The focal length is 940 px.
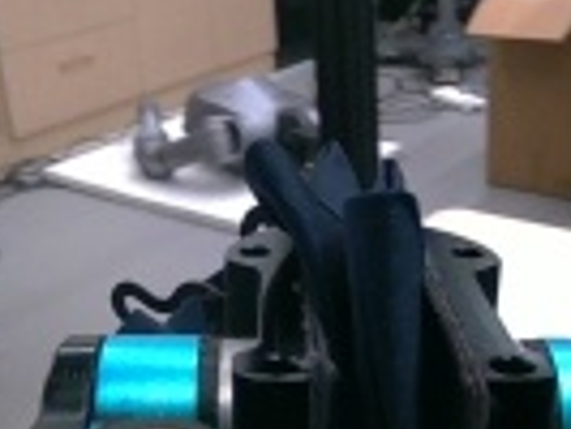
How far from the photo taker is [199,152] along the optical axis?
8.736 feet

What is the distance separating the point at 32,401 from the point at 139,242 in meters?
0.713

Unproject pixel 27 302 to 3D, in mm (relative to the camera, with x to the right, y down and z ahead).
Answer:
(-598, 205, 2140)

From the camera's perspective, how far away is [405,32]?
379.1 cm

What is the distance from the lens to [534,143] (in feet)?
7.922

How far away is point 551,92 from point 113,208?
122.0cm

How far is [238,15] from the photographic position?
3.619 metres

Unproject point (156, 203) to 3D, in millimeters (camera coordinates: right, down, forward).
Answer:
(-357, -28, 2570)

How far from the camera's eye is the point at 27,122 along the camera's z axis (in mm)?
3001

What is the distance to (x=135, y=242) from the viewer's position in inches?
94.59

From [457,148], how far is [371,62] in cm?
137.2

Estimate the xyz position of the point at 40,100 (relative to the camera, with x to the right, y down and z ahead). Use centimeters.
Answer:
(-79.5, -36.6, 302.3)

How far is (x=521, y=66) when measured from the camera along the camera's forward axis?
7.763 feet

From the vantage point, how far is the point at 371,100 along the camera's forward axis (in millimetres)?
1596

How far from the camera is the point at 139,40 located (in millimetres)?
3281
